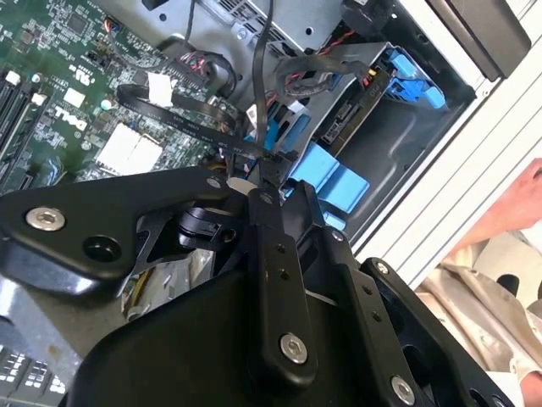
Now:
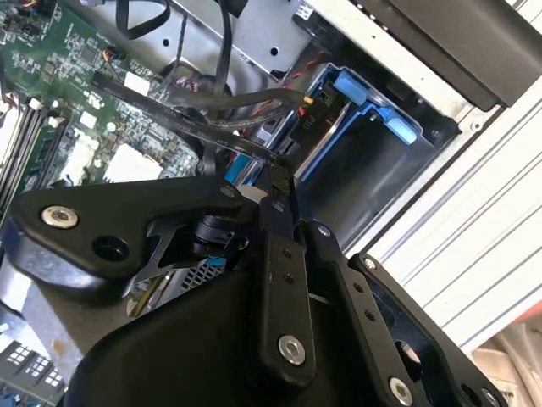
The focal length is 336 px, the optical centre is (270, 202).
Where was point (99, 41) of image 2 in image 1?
[91, 11]
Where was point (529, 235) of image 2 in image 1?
[455, 187]
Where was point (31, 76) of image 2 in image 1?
[1, 45]
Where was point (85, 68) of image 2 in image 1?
[72, 39]
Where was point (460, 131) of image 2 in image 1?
[476, 97]
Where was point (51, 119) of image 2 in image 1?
[35, 95]
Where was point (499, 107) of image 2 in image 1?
[500, 78]
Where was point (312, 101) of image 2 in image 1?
[375, 73]
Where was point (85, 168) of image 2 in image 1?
[69, 151]
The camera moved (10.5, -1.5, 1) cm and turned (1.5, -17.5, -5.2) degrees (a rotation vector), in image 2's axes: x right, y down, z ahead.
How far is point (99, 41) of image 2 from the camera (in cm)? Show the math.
In image 1: (91, 11)
Lens distortion: small
Without the rotation = (91, 11) rotated by (-1.5, 17.5, 5.2) degrees = (224, 31)
Disparity in x = 224 - 99 = 125 px
Pixels from centre = 224 - 270 = -46 px
Depth = (focal length * move right - pixels from centre * move ahead) / disparity = (336 * 10.5 - (-46) * 1) / 125 = (3528 - (-46)) / 125 = 3574 / 125 = 28.6 cm
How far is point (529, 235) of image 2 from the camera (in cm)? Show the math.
In image 1: (455, 187)
Lens distortion: small
Without the rotation = (455, 187) rotated by (-1.5, 17.5, 5.2) degrees = (622, 220)
Disparity in x = 622 - 529 = 93 px
Pixels from centre = 622 - 270 = 352 px
Depth = (focal length * move right - pixels from centre * move ahead) / disparity = (336 * 10.5 - 352 * 1) / 93 = (3528 - 352) / 93 = 3176 / 93 = 34.2 cm
